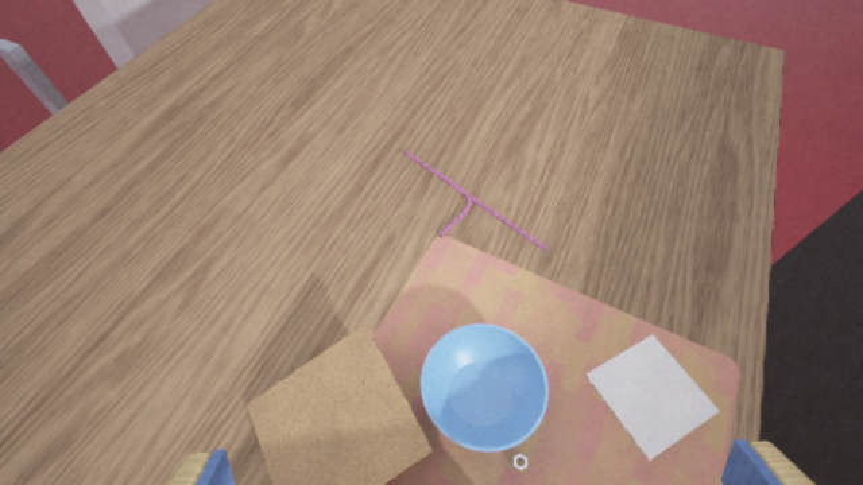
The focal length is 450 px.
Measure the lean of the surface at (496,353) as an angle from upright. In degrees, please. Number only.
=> 45
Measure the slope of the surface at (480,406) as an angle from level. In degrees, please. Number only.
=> 0
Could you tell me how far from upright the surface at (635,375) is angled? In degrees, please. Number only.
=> 90
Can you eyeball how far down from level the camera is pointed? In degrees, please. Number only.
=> 56
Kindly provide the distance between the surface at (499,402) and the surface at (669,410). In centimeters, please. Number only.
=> 17.6
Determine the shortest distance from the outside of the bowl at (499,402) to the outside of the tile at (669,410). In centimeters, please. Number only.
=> 6.4
